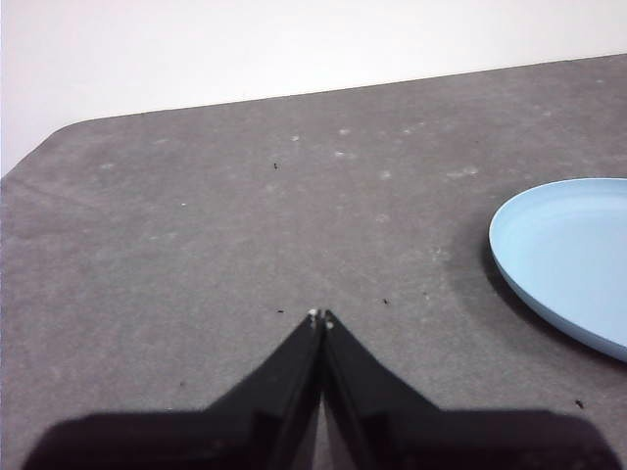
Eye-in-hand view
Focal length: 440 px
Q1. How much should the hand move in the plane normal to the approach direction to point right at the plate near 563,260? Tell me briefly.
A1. It's 17.4 cm to the right and 5.8 cm down.

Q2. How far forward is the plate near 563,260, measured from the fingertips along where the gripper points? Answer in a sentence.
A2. The forward distance from the fingertips along the gripper's pointing direction to the plate near 563,260 is 17.9 cm.

